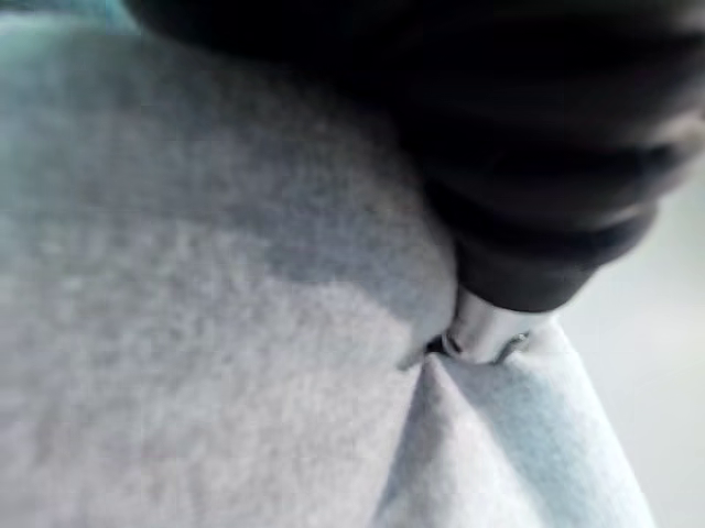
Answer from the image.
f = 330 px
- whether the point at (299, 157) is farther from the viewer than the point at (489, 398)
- No
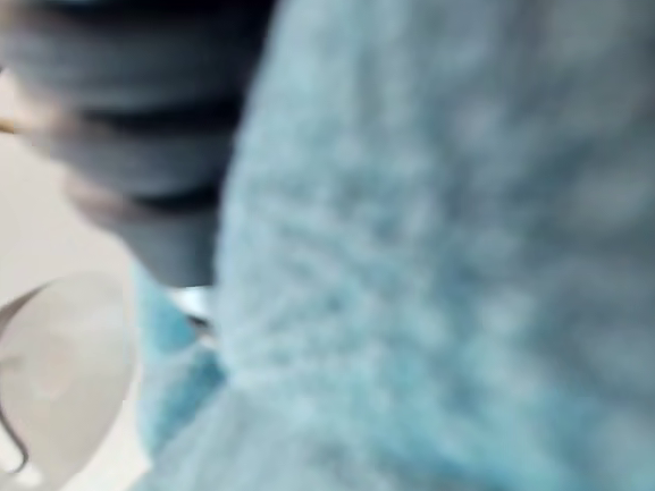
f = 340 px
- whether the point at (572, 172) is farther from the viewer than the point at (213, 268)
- No
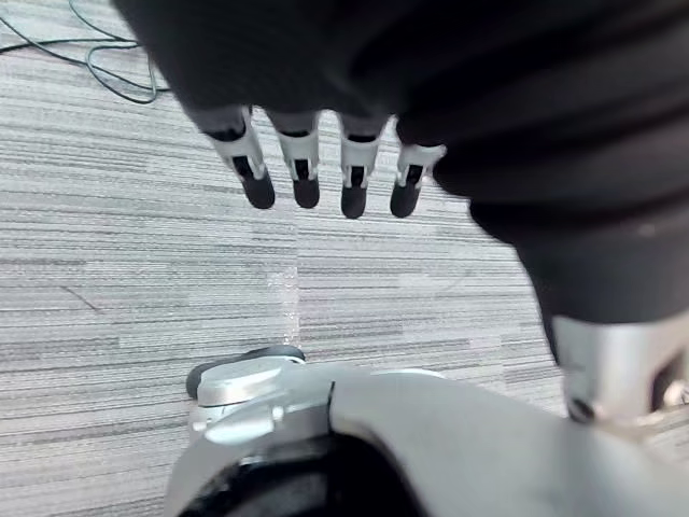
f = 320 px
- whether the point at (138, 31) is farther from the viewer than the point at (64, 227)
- No
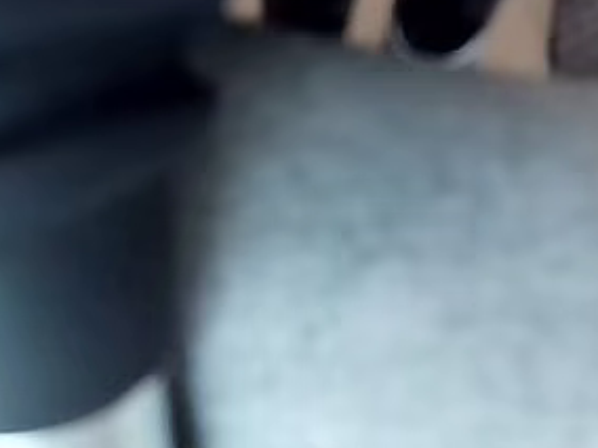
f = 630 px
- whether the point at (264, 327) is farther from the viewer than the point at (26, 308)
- Yes
